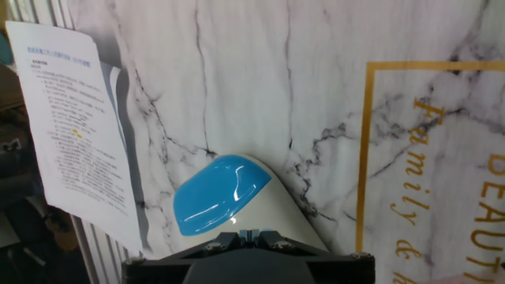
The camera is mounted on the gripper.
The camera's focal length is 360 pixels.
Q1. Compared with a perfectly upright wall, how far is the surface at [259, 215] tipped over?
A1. 77°

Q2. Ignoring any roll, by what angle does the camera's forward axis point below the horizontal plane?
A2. 47°

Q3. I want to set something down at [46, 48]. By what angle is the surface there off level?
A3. 1°

